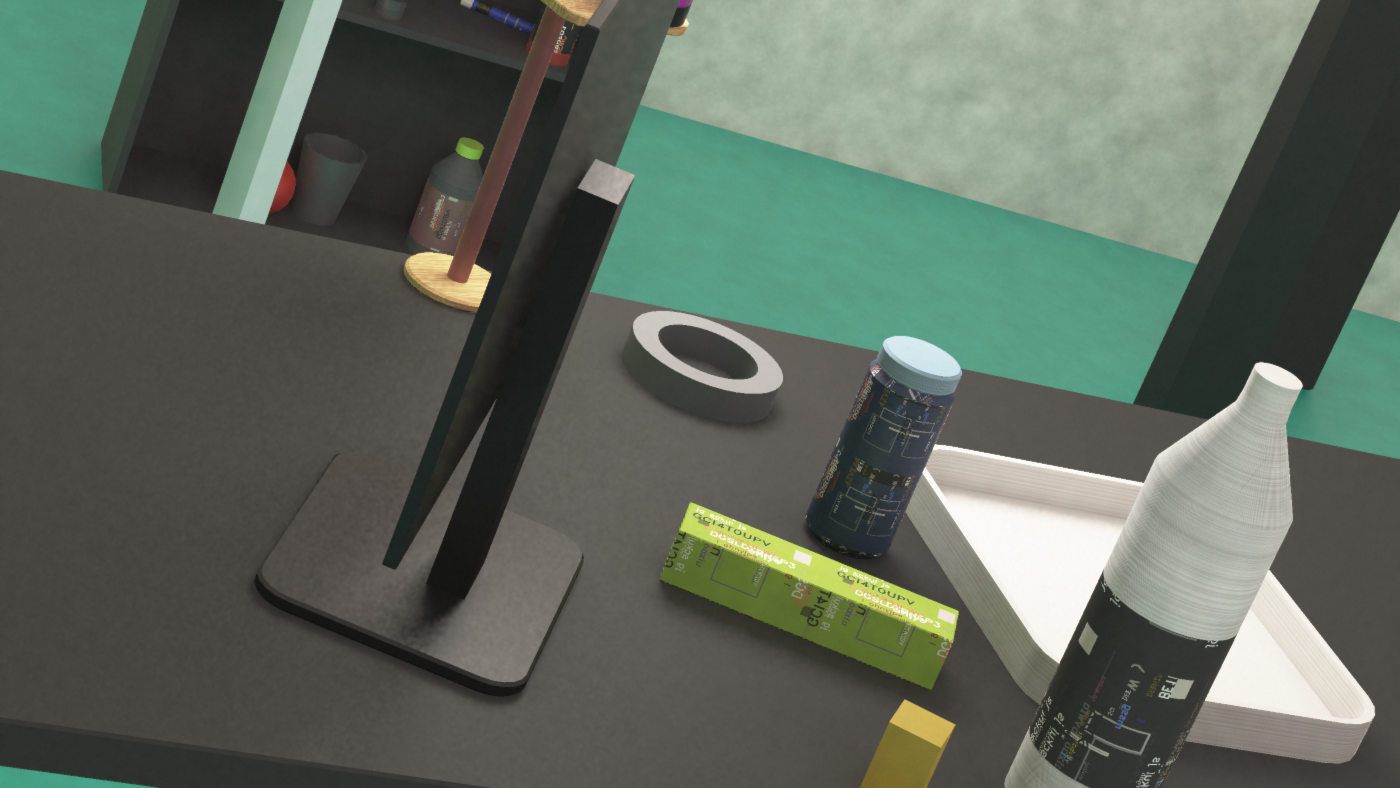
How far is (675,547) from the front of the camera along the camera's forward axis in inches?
91.43

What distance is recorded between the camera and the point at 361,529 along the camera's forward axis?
2.227 meters

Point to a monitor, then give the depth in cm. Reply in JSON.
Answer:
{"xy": [484, 555], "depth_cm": 221.3}

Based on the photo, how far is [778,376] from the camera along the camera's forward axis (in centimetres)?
262.7

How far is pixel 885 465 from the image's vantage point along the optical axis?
2428mm

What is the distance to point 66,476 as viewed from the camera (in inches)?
85.59

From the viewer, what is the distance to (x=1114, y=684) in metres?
2.180

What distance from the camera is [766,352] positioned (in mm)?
2658

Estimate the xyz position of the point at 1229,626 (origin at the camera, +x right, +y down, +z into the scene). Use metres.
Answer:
(0.312, 0.137, 2.170)

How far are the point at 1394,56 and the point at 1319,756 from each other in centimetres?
184.7

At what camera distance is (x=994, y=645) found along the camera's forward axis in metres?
2.420

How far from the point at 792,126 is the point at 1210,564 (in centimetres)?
305.2

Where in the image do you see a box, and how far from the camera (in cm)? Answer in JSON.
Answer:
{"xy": [810, 596], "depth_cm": 232.1}

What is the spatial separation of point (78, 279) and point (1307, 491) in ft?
3.284

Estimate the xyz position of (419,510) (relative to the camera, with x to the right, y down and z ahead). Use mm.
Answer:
(-147, 61, 1929)

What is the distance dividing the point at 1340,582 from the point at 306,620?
0.926 meters

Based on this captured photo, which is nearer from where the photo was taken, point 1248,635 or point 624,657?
point 624,657

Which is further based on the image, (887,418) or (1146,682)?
(887,418)

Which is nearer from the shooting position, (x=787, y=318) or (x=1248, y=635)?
(x=1248, y=635)
